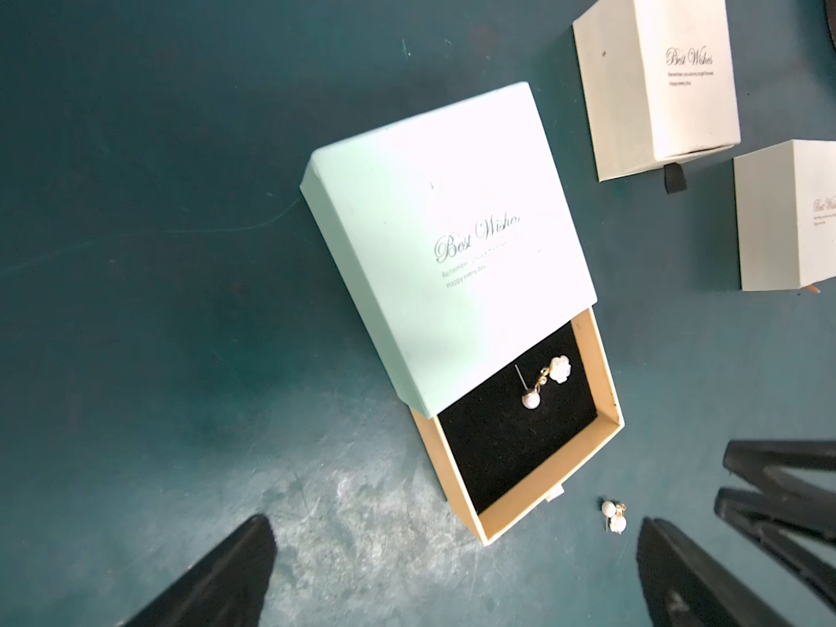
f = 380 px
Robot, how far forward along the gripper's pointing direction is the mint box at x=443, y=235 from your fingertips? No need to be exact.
Still 7 cm.

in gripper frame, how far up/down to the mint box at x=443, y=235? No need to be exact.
It's 6 cm up.

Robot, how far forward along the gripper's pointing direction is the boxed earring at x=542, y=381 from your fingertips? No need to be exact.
Still 9 cm.

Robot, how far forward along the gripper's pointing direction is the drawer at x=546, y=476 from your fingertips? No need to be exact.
Still 7 cm.

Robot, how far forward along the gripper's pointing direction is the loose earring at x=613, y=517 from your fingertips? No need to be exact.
Still 9 cm.

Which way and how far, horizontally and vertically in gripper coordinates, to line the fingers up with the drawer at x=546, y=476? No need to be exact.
Shift 4 cm right and 5 cm down.

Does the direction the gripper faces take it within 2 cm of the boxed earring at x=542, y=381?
no

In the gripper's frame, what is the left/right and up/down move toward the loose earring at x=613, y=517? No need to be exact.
It's 9 cm right and 10 cm down.

